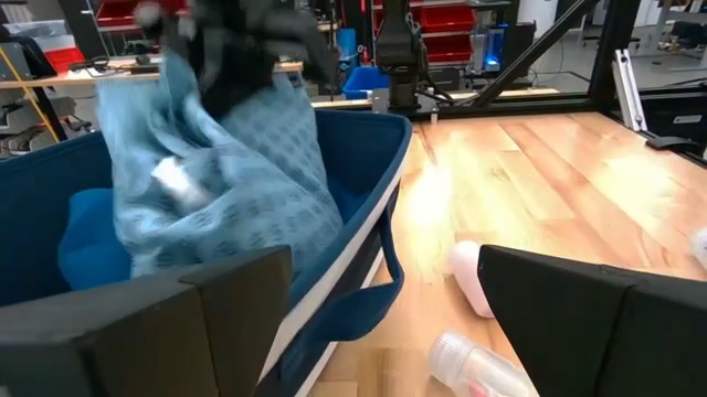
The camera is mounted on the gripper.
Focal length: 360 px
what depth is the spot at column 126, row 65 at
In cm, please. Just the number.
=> 205.4
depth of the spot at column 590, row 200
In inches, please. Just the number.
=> 16.1
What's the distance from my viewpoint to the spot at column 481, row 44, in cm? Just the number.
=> 345.4
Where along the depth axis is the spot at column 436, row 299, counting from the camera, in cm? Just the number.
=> 29.8
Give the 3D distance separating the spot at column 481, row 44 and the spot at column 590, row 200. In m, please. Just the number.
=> 3.534
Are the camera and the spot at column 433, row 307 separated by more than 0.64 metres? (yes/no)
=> No
